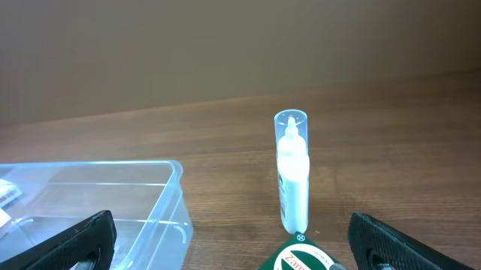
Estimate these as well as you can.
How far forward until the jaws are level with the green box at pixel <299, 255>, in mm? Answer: ~85 millimeters.
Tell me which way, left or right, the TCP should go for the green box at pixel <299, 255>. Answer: Right.
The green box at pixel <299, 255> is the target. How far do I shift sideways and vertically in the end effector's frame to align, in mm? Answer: 56 millimeters right, then 123 millimeters down.
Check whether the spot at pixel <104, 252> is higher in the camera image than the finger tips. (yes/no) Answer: No.
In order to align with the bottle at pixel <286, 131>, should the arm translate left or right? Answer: Right.
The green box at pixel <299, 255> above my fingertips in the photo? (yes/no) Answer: No.
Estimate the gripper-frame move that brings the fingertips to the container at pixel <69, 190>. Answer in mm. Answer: 221 millimeters left, then 126 millimeters down, then 183 millimeters forward.
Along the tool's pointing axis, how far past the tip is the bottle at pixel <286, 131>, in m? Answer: ~0.122 meters.
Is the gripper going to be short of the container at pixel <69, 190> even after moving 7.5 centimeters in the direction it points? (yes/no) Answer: Yes.
